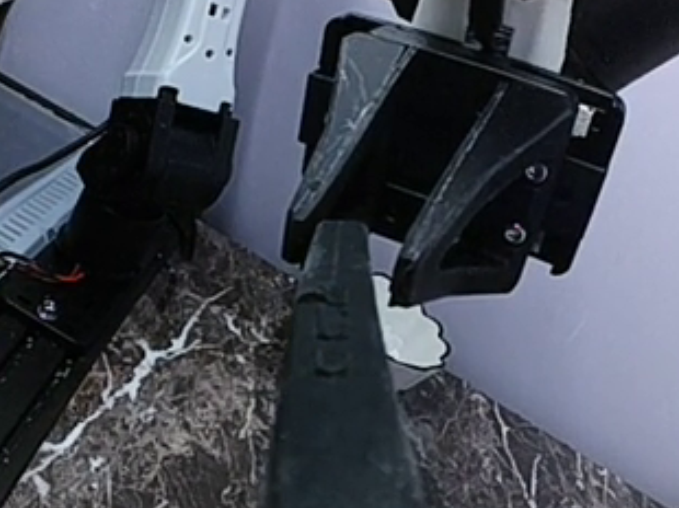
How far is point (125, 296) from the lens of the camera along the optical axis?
0.54 m

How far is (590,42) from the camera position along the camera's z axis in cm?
26.7

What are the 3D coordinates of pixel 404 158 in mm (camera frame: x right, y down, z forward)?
(21, -30, 238)

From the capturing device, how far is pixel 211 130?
1.605ft

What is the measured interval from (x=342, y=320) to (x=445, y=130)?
6.07 inches

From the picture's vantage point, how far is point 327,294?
0.313 feet

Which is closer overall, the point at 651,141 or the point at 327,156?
the point at 327,156

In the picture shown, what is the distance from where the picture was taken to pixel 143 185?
0.47m

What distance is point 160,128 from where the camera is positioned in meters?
0.46

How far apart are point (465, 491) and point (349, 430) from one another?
0.57 meters

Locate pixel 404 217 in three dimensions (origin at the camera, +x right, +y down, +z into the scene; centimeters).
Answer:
(2.1, -1.2, 24.6)

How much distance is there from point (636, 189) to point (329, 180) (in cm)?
60.6

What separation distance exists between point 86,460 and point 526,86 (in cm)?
31.9

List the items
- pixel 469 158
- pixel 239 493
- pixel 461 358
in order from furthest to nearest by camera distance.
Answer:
pixel 461 358
pixel 239 493
pixel 469 158

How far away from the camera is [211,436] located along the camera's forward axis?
47.5 cm

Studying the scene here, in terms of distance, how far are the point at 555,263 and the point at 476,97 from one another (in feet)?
0.22

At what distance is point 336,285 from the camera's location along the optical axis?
0.326ft

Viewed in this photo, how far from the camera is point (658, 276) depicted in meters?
0.74

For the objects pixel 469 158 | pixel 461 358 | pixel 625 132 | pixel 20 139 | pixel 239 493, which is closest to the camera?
pixel 469 158

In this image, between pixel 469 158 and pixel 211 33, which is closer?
pixel 469 158

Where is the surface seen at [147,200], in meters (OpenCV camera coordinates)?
(-0.127, -0.037, 0.488)

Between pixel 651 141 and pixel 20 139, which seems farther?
pixel 651 141

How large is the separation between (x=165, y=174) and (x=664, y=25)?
31.6cm
